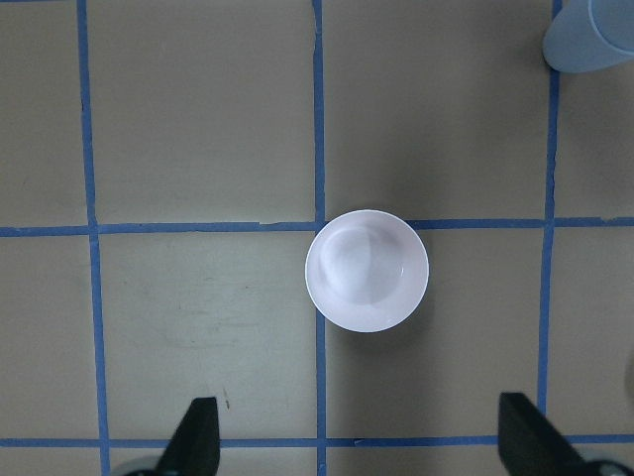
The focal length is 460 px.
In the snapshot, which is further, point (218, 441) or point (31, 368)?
point (31, 368)

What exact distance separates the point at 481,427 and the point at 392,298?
0.18 meters

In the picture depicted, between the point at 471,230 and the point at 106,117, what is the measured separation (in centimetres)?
39.8

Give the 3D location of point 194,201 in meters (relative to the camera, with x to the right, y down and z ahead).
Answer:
(-0.131, -0.040, 0.483)

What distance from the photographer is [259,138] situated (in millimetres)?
477

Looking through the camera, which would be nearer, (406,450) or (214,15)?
(214,15)

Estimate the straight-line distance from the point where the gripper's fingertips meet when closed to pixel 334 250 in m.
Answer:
0.32

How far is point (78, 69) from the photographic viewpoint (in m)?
0.47

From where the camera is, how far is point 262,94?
0.47 metres

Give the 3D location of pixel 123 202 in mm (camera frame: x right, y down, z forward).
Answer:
(-207, -39, 484)

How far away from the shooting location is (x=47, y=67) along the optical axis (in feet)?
1.55

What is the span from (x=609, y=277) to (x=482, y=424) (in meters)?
0.21

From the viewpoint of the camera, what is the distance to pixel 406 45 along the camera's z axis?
467 millimetres

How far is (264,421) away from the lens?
0.51 m

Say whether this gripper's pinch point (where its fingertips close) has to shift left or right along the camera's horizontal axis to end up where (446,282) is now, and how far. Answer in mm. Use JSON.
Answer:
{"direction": "right", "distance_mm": 122}

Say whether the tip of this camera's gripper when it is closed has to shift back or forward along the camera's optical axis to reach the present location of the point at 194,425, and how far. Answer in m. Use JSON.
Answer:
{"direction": "back", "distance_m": 0.035}

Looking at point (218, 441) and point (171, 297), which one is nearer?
point (218, 441)

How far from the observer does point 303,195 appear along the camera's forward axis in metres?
0.48

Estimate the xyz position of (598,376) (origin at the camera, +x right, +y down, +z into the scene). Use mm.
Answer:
(304, 148, 498)

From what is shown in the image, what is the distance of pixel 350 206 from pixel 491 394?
10.09 inches

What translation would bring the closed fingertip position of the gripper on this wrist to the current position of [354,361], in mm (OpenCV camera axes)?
(25, 74, 338)

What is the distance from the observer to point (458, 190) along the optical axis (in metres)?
0.48

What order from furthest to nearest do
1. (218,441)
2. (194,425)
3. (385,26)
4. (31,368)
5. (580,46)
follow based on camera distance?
(31,368)
(385,26)
(580,46)
(218,441)
(194,425)

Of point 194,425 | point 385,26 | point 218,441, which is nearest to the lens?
point 194,425

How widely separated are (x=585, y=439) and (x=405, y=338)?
0.23 m

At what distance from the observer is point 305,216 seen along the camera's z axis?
1.587 feet

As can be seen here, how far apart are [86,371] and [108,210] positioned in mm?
178
